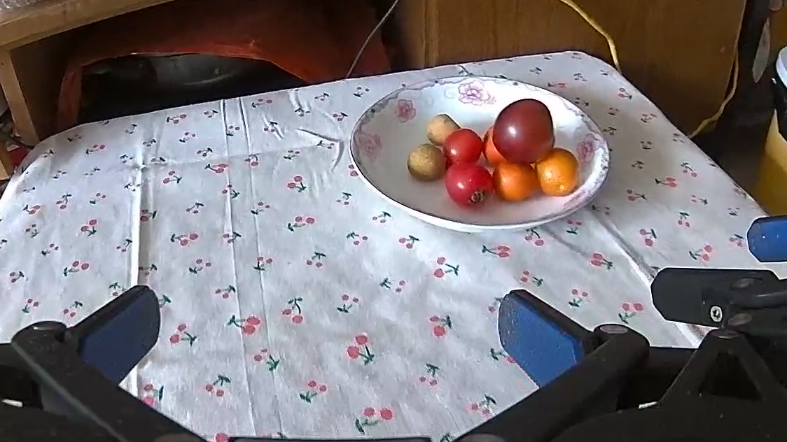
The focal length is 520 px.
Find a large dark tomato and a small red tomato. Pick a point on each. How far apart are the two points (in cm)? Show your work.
Large dark tomato: at (525, 126), depth ≈ 31.2 cm
Small red tomato: at (466, 180), depth ≈ 32.6 cm
Offset across the image ≈ 4.9 cm
Depth offset = 32.6 - 31.2 = 1.4 cm
Straight-line distance = √(offset across the image² + depth offset²) = √(4.9² + 1.4²) = 5.1 cm
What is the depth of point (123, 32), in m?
0.511
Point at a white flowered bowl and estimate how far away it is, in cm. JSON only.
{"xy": [385, 136], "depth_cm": 39.4}
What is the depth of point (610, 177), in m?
0.352
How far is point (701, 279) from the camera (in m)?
0.134
